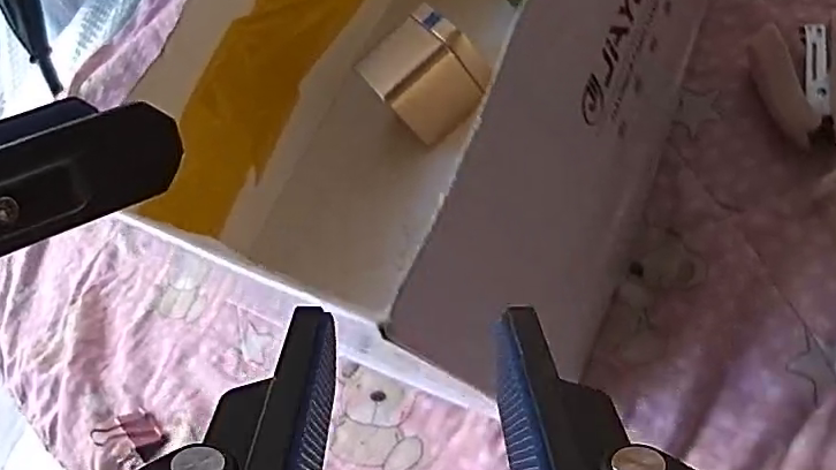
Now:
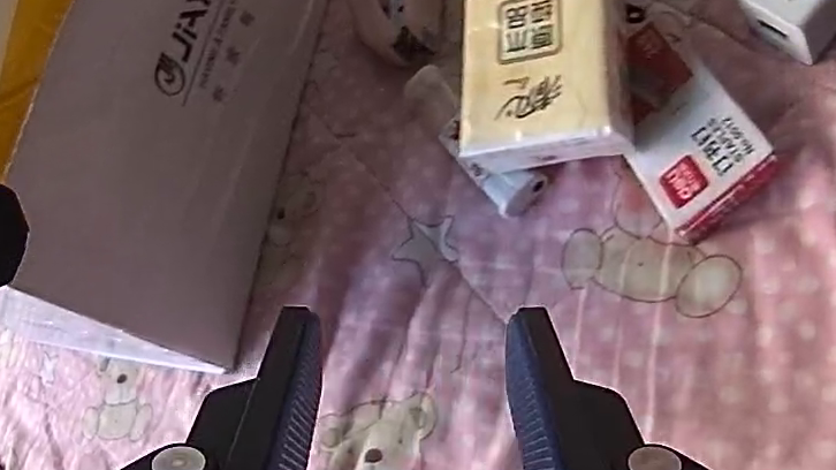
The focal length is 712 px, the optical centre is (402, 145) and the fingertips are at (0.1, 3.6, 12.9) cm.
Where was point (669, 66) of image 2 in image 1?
out of view
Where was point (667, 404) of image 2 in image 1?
out of view
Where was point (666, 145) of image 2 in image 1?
out of view
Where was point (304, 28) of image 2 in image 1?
[685, 62]
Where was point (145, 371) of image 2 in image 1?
[415, 398]
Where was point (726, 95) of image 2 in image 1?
out of view
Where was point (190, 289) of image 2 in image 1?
[556, 347]
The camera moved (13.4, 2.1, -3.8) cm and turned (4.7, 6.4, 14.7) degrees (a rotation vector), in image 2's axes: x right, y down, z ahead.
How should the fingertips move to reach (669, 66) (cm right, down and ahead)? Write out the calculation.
Match in image 1: out of view, so can't triangulate
Estimated depth ~ 21.6 cm
Right of the camera ~ 8.6 cm
Down from the camera ~ -2.6 cm
Offset = (right, down, depth) - fingertips = (8.6, -2.6, 21.6) - (0.1, 3.6, 12.9) = (8.5, -6.2, 8.7) cm
If I closed now, would that point be between the fingertips? no
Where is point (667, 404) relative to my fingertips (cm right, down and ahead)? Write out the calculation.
Match in image 1: out of view, so can't triangulate
Estimated depth ~ 18.3 cm
Right of the camera ~ 7.5 cm
Down from the camera ~ 7.4 cm
Offset = (right, down, depth) - fingertips = (7.5, 7.4, 18.3) - (0.1, 3.6, 12.9) = (7.4, 3.8, 5.4) cm
If I closed now, would that point be between the fingertips? no
